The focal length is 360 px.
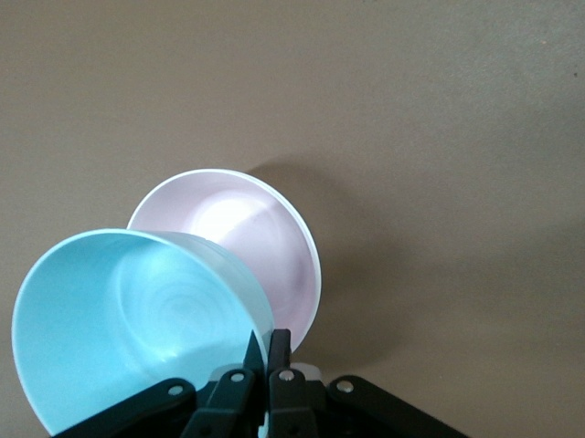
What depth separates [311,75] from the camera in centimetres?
21.5

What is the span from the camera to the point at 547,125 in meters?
0.186

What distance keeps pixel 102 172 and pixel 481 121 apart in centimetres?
25.6

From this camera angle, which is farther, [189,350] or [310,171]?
[310,171]

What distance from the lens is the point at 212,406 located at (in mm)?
98

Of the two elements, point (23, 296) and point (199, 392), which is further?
point (23, 296)

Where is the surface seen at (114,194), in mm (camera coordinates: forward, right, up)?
(261, -134, 19)

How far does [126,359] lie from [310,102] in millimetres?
177

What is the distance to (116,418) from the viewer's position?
0.318 feet

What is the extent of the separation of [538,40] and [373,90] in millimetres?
87

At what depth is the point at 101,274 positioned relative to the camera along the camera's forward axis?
0.545ft

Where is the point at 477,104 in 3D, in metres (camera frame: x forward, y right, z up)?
(0.194, 0.101, 0.064)

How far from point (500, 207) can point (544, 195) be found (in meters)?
0.022

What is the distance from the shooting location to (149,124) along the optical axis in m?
0.247

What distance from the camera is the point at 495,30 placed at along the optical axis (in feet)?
0.615

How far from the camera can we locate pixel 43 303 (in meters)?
0.150

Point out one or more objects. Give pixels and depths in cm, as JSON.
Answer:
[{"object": "pink bowl", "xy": [260, 242], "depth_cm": 22.7}]

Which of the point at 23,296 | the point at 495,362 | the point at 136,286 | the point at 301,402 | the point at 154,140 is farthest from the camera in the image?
the point at 154,140
